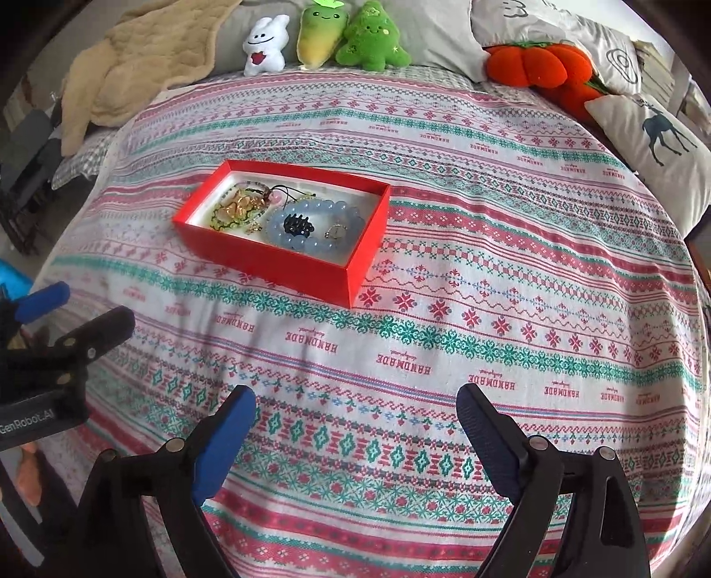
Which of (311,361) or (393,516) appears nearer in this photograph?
(393,516)

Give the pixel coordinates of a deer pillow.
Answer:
(657, 133)

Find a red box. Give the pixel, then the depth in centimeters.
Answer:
[284,266], 19.6 centimeters

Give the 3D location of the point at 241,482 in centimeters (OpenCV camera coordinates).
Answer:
(-8.0, 11.8, 15.2)

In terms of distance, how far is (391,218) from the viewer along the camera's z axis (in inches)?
10.12

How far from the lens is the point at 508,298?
0.214 metres

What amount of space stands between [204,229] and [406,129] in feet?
0.973

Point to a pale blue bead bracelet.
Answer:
(310, 219)

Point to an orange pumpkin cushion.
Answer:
(533, 62)

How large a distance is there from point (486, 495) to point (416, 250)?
0.689ft

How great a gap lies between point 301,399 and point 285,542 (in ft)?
0.355

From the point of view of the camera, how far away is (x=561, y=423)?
16.4cm

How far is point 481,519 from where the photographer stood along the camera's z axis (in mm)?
138

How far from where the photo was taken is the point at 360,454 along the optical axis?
166mm

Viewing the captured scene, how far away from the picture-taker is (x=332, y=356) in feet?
0.657

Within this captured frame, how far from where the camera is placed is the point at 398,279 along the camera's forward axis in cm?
22.5

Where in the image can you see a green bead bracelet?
[231,213]

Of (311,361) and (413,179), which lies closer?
(311,361)

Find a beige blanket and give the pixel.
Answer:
[133,62]

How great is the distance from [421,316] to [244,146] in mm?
319

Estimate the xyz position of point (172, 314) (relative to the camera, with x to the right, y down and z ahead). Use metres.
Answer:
(-0.176, 0.001, 0.219)

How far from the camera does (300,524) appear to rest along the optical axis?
0.458 feet

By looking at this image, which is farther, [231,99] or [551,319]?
[231,99]
